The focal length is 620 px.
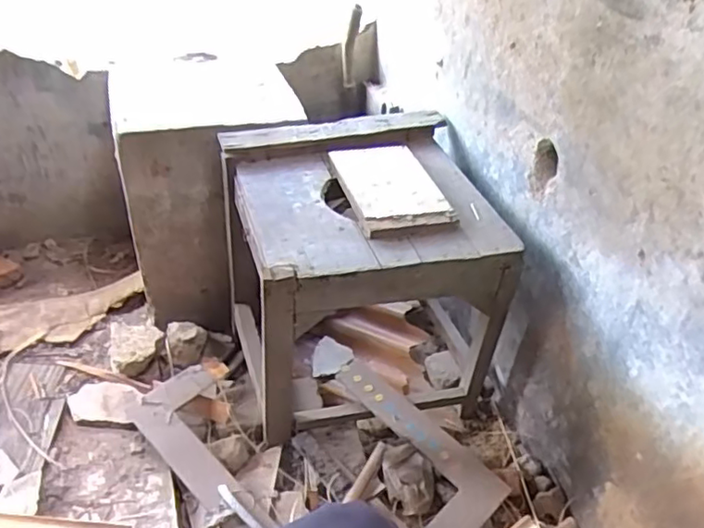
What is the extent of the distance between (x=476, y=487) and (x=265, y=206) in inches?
23.39

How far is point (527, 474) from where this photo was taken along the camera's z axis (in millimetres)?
1122

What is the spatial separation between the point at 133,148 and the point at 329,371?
57.5 centimetres

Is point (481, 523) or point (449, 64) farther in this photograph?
point (449, 64)

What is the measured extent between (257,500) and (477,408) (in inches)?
19.32

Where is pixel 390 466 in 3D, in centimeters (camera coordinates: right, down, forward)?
(7.0, 36.4, 111.7)

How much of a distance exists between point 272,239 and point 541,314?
0.48 meters

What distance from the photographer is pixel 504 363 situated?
120.6 centimetres

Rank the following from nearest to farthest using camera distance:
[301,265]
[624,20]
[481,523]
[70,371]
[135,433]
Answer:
[624,20] → [301,265] → [481,523] → [135,433] → [70,371]

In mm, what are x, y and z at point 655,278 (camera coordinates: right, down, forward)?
(398, 19, 811)

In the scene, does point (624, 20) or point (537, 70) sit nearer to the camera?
point (624, 20)

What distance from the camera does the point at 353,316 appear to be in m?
1.38

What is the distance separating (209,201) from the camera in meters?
1.19

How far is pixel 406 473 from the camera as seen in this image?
3.612 feet

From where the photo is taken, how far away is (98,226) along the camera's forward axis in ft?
4.92

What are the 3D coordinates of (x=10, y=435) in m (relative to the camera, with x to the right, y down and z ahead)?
(-0.605, 0.304, 1.119)

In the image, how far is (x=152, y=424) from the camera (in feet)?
3.67

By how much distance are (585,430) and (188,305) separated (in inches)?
32.67

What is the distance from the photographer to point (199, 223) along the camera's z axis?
4.049 feet

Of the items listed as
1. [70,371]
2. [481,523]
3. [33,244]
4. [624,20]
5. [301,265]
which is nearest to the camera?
[624,20]

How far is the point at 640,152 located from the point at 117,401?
975 millimetres

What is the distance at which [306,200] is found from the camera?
1.06 m

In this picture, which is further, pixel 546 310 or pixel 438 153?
pixel 438 153
